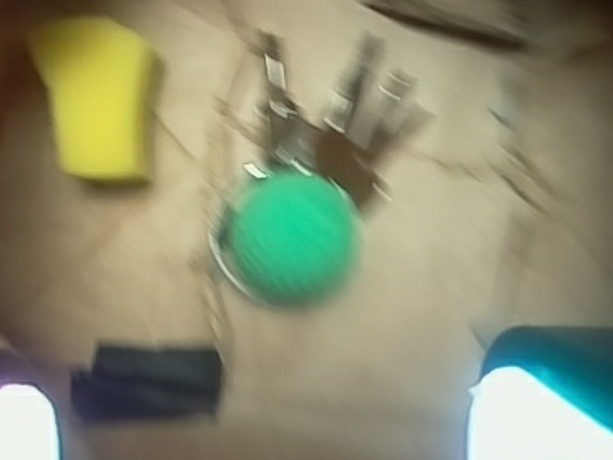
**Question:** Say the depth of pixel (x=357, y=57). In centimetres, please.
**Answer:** 21.0

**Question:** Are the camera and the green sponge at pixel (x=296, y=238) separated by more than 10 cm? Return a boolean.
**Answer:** True

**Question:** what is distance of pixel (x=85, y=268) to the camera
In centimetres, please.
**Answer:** 20.0

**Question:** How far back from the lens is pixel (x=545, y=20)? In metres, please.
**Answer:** 0.207

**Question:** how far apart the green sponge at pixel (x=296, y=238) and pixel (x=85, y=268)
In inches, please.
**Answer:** 3.3

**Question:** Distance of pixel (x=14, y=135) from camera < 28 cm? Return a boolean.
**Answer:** True

